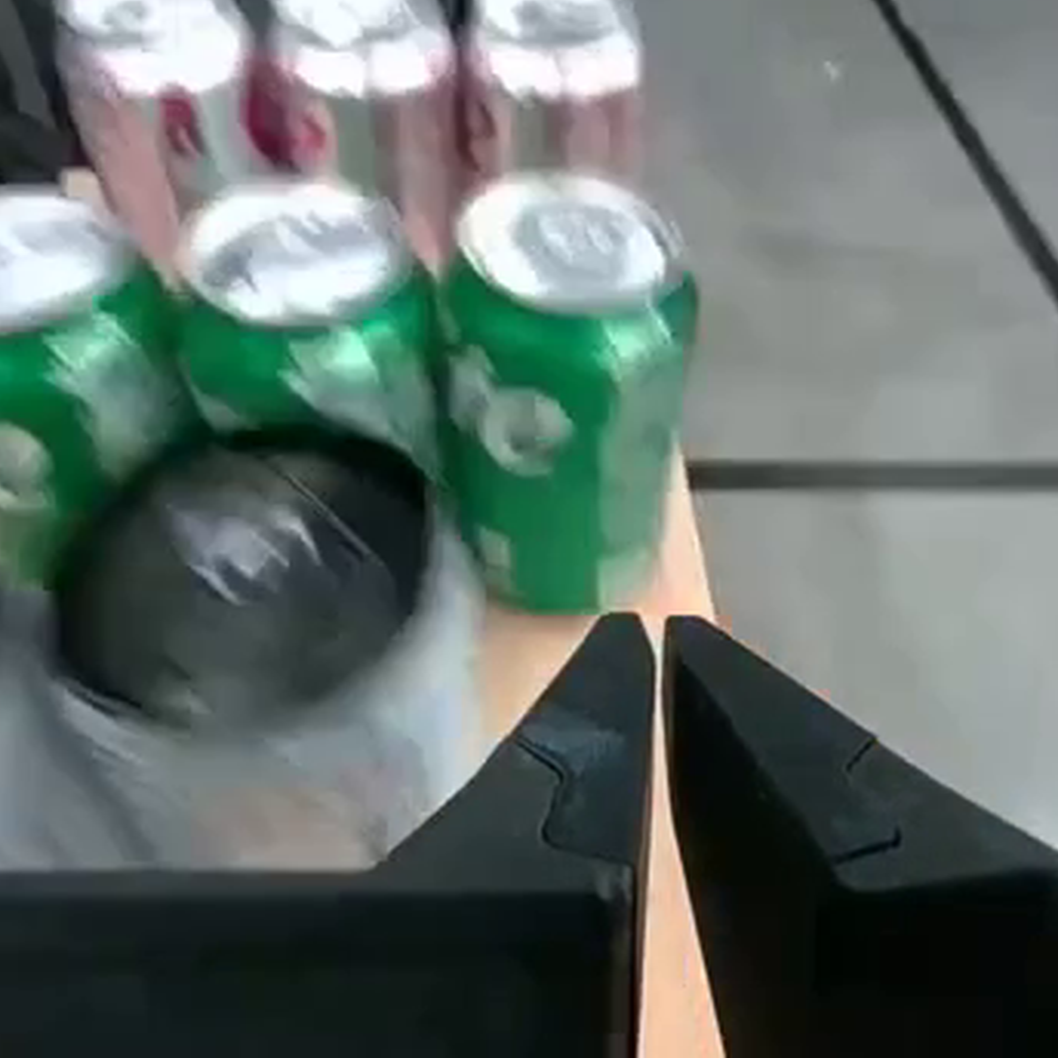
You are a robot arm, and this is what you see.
What is the depth value of the green can at (567, 290)?
9.1 in.
What is the depth value of the placed can at (361, 44)?
12.6 in.
Along whichever side is longest, how long is the green can at (567, 290)?
4.8 in.
How wide must the gripper open to fit around the green can at (567, 290)?
2.3 in.
